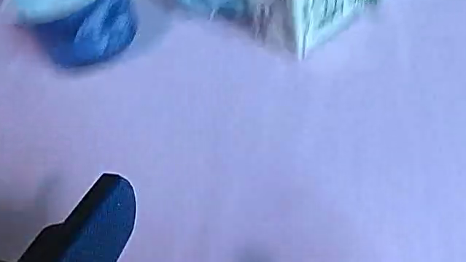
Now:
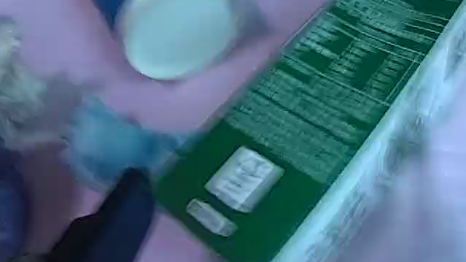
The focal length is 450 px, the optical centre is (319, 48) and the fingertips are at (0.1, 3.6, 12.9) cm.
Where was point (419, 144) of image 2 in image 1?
out of view
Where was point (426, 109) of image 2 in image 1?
out of view
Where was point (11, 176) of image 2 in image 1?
[131, 0]
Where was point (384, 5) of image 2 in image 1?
out of view
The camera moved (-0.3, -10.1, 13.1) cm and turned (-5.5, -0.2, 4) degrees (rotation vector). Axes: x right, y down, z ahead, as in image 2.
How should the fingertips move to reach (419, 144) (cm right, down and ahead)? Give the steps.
Match in image 1: out of view, so can't triangulate
Depth by eye ≈ 15.9 cm
Right of the camera ≈ 3.7 cm
Down from the camera ≈ 3.5 cm
Offset = (right, down, depth) - fingertips = (3.7, 3.5, 15.9) - (0.1, 3.6, 12.9) = (3.6, -0.1, 3.0) cm
Is that point where the fingertips would close? no
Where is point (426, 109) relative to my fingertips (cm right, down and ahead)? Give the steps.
Match in image 1: out of view, so can't triangulate
Depth by eye ≈ 14.3 cm
Right of the camera = (x - centre x) × depth / focal length = (426 - 319) × 14.3 / 450 = 3.4 cm
Down from the camera = (y - centre y) × depth / focal length = (109 - 48) × 14.3 / 450 = 1.9 cm
Offset = (right, down, depth) - fingertips = (3.4, 1.9, 14.3) - (0.1, 3.6, 12.9) = (3.3, -1.7, 1.4) cm
Is that point where the fingertips would close? no
